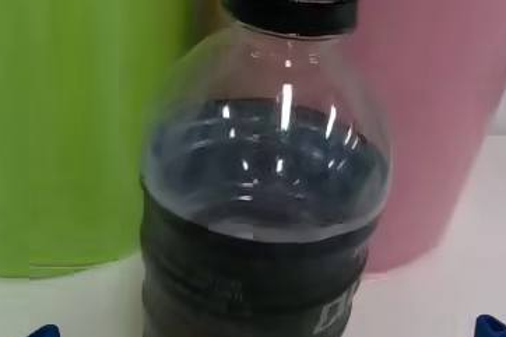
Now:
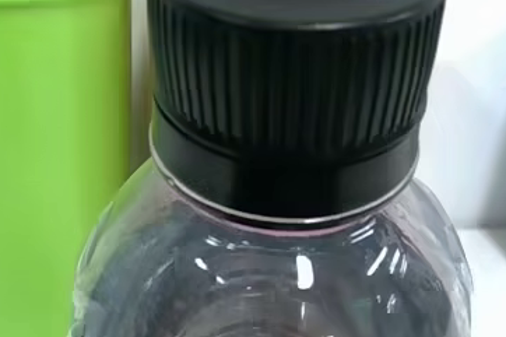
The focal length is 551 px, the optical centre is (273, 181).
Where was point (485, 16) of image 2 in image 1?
out of view
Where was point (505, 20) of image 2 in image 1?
out of view
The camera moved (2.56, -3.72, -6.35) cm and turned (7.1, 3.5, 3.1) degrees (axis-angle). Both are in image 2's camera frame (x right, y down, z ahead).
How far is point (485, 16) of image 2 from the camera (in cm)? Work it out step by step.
Same point in image 1: out of view, so can't triangulate
Estimated depth ≈ 41.9 cm
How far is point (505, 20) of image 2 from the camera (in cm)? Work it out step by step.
Same point in image 1: out of view, so can't triangulate
Estimated depth ≈ 42.2 cm
